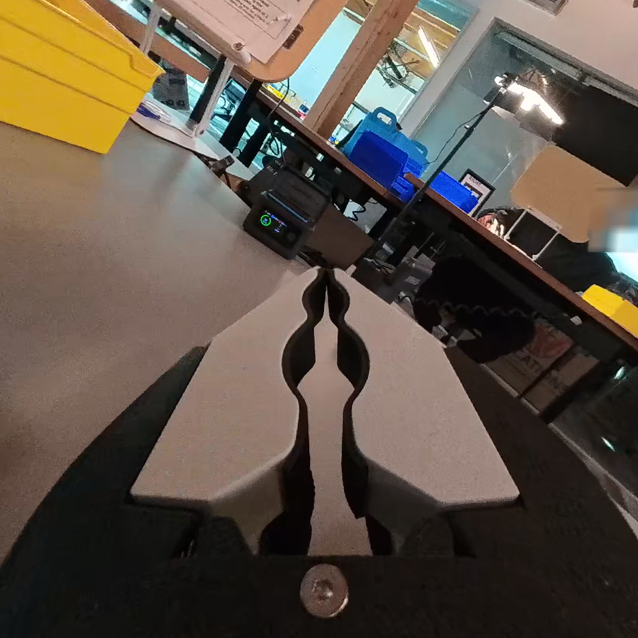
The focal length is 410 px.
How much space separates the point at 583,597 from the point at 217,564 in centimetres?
4.7

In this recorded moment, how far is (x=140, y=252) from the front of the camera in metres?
0.311

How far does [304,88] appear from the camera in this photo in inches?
169.29

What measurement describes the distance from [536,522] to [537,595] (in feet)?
0.043

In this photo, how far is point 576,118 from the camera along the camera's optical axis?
1367 millimetres

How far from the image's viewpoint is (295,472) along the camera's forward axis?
0.239ft

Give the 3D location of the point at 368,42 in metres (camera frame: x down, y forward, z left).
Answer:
(-1.883, 2.713, -0.337)

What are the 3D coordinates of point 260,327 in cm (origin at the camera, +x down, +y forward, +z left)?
(0.2, 10.4, 1.4)

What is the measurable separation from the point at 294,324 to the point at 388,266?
477mm

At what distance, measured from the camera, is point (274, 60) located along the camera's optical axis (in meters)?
0.605

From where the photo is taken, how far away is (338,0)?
0.596 metres

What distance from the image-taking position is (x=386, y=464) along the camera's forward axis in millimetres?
70

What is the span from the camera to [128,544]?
0.060m

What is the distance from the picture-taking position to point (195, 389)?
0.086m

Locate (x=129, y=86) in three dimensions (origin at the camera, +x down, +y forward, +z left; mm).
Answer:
(-215, 375, 174)
